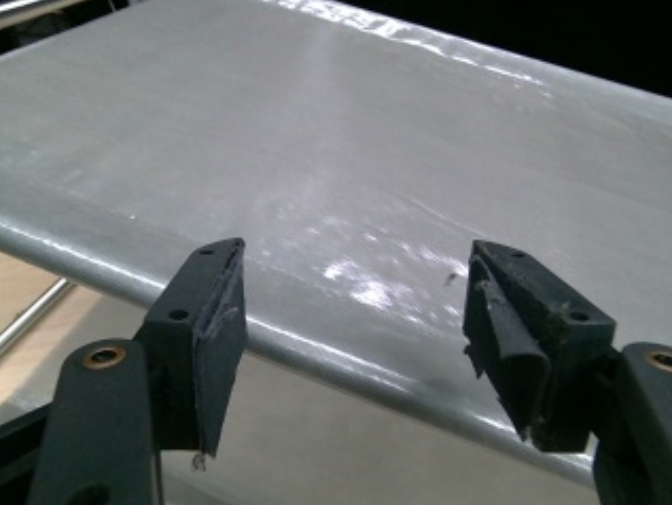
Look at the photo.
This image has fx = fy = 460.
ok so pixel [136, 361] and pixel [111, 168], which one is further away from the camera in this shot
pixel [111, 168]
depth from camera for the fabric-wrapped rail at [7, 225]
approx. 13.5 centimetres
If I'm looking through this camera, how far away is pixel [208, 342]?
approx. 7.7 centimetres
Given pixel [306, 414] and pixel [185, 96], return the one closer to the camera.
pixel [185, 96]
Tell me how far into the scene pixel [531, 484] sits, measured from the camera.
approx. 29.7 centimetres
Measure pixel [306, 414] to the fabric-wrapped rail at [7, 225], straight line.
approx. 21.5 centimetres
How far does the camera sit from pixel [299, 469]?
approx. 27.4 centimetres
